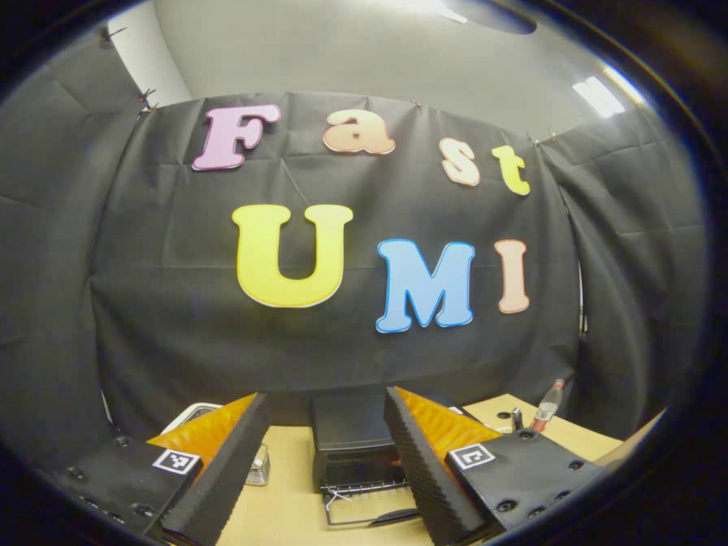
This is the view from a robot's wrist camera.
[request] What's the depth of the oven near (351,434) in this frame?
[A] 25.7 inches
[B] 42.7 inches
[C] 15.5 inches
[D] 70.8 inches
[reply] [C]
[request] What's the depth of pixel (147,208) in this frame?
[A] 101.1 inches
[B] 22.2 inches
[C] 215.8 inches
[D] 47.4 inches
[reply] [B]
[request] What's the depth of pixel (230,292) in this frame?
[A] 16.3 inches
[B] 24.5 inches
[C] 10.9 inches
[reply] [B]
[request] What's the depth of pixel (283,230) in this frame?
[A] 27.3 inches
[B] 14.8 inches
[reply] [A]
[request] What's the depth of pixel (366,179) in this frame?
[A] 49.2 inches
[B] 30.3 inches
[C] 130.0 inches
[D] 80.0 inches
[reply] [B]
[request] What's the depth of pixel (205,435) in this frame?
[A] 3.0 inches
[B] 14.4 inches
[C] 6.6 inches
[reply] [A]
